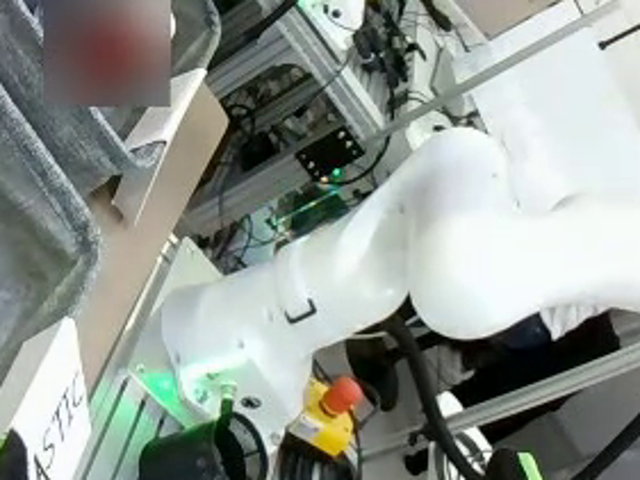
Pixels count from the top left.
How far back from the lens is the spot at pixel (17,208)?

Approx. 20 inches.

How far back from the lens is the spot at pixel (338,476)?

Approx. 41 inches.

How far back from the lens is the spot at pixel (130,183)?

Approx. 26 inches.

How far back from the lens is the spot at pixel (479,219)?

Approx. 28 inches.

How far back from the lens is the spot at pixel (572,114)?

Approx. 73 inches.

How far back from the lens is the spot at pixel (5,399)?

Approx. 17 inches.

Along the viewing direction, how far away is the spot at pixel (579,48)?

Approx. 71 inches.

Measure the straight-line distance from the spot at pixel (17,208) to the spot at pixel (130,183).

Approx. 7 inches.

